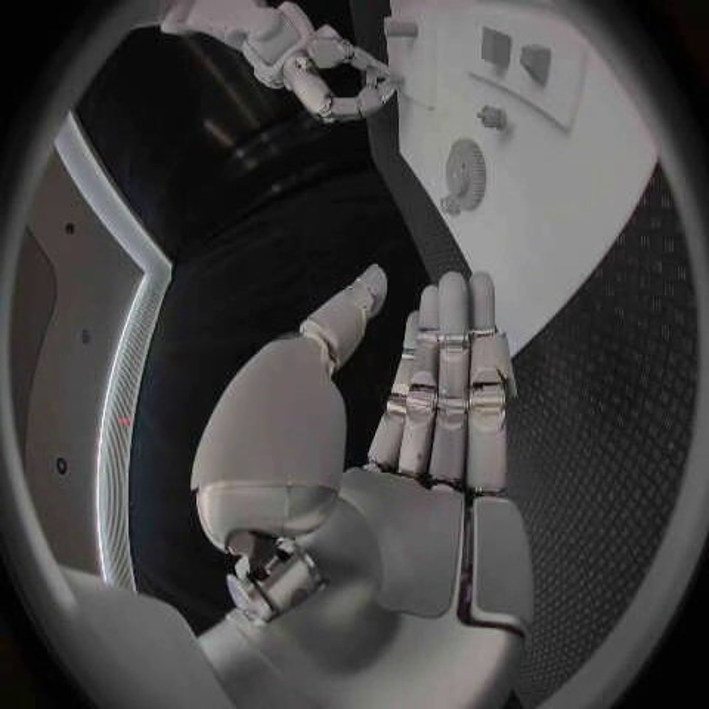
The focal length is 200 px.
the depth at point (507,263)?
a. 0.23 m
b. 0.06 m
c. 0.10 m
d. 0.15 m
d. 0.15 m
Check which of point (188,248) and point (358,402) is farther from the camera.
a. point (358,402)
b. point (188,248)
b. point (188,248)
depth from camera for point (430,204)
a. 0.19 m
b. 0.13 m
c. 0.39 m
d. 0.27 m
d. 0.27 m
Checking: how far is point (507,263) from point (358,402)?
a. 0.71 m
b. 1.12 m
a. 0.71 m
